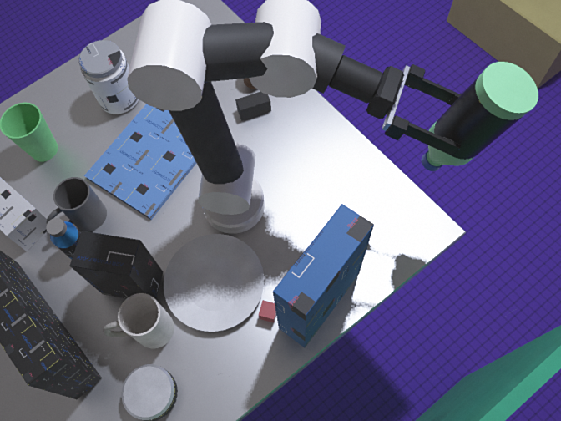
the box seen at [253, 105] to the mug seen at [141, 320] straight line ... 18.0in
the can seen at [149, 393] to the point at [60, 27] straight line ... 66.4in
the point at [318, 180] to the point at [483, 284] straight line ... 31.6in
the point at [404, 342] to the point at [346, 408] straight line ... 9.5in
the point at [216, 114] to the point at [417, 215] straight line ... 17.7in
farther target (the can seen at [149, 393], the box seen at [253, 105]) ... the box
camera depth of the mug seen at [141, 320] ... 37.2in
